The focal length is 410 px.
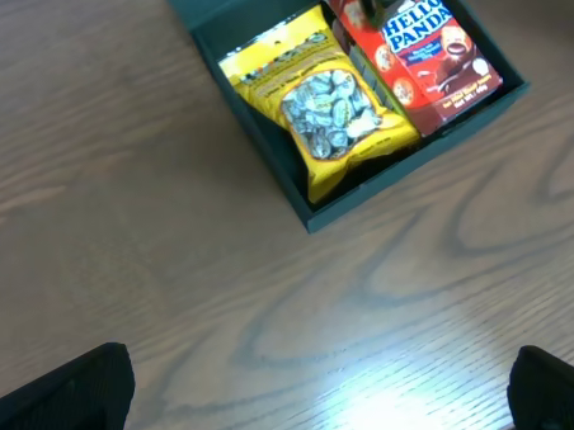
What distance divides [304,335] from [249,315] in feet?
0.168

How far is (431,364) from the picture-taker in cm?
34.4

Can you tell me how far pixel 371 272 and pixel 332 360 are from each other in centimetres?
8.4

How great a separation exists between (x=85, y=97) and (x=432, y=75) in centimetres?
32.3

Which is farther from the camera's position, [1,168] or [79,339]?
[1,168]

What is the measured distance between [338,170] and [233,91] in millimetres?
105

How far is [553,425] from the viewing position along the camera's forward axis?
0.075m

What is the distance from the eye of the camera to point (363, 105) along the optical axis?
0.349 meters

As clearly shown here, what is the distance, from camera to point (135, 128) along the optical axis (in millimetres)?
404

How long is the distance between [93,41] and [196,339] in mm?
309

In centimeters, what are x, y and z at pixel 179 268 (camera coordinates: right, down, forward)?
(-9.5, 4.8, 37.7)

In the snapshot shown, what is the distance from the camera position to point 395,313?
1.162ft

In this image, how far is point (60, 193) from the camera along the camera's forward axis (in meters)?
0.399

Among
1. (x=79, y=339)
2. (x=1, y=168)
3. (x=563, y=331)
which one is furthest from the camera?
(x=1, y=168)

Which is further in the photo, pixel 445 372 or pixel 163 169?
pixel 163 169

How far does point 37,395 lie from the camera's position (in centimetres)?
7.0

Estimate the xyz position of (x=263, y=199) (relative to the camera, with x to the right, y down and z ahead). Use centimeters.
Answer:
(-2.1, -1.4, 38.2)

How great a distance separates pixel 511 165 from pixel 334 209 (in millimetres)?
186

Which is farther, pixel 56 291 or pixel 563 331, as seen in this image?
pixel 56 291

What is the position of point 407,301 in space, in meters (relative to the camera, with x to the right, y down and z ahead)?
(0.106, 0.076, 0.355)

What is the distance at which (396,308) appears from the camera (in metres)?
0.355

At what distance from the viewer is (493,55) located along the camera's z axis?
0.308 metres

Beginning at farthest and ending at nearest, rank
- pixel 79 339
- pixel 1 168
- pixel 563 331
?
pixel 1 168 → pixel 79 339 → pixel 563 331
